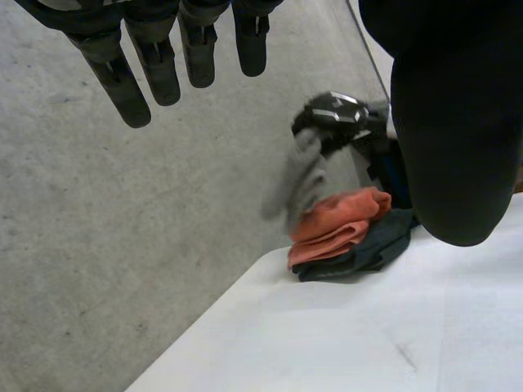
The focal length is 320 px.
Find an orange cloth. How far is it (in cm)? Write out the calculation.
Location: (329, 230)
Edge pixels: (292, 239), (390, 207)
Span in the image = √((390 − 292)² + (239 − 207)²) = 103 px
Actual span ≈ 20.6 cm
Distance from the camera = focal length × actual span / span in the image = 320 × 20.6 / 103 = 64.0 cm
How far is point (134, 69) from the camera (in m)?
0.815
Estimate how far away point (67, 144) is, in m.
0.646
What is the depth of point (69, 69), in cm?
69.2
